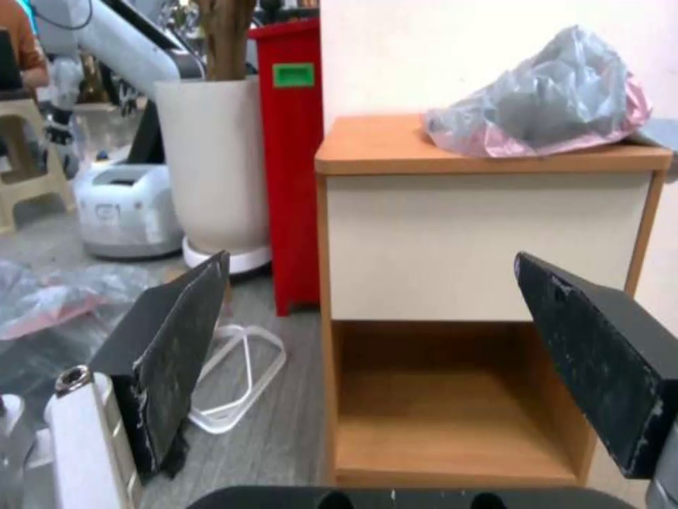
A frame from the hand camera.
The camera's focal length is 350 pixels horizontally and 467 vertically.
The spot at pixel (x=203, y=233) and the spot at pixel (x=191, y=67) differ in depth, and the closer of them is the spot at pixel (x=203, y=233).
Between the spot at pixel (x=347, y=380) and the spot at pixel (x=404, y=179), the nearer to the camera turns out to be the spot at pixel (x=404, y=179).
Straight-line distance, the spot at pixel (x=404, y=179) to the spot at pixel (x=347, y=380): 395 mm.
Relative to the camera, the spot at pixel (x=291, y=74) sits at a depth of 815 mm.
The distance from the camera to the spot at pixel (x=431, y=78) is 656 mm.
